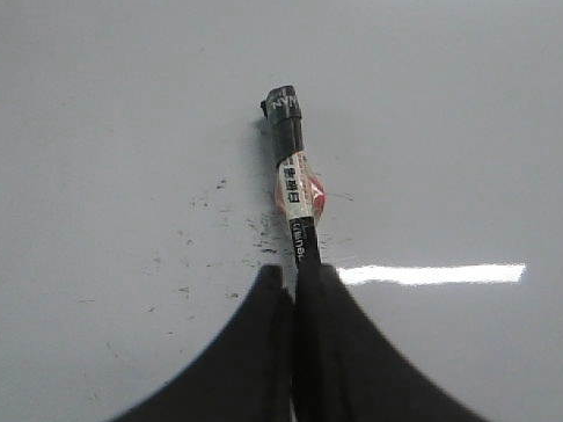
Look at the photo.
1. From this vantage point, how far off is the marker at (295, 196)? No need to be exact. Write numbers in words.
Thirteen inches
2. When you look at this photo, can you tell me which of the two, the spot at pixel (558, 65) or the spot at pixel (317, 291), is positioned farther away from the camera that took it?
The spot at pixel (558, 65)
3. Between the marker at (295, 196) and the whiteboard at (68, 97), what's the distance? No need to be exact. Write numbers in words.
Six inches
4. Check whether the distance from the camera to the whiteboard at (68, 97) is below 8.1 inches.
No
5. The spot at pixel (461, 231) is how far from the camera? No need to be exact. Write numbers in words.
Thirteen inches
6. What is the depth value of the spot at pixel (380, 305)? No need to be exact. Write numbers in words.
Thirteen inches
